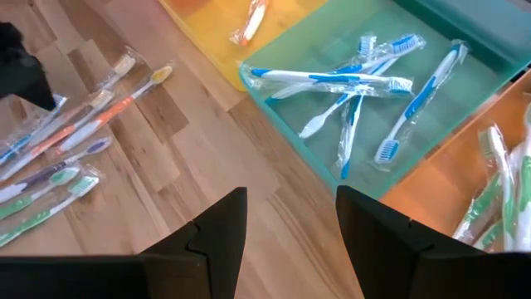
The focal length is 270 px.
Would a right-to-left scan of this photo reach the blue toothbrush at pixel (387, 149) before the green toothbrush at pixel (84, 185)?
yes
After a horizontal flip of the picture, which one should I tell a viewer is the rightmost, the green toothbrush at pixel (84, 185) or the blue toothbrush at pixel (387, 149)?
the green toothbrush
